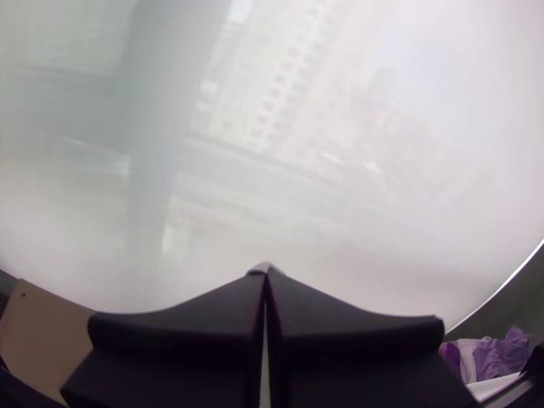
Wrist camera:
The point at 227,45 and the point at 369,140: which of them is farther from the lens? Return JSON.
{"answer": "point at 369,140"}
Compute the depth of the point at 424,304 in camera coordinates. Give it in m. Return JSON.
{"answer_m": 0.72}
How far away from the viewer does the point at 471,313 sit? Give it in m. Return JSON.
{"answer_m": 0.89}
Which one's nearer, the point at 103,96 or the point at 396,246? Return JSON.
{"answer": "point at 103,96"}
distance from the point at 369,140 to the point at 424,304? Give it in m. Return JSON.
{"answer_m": 0.65}
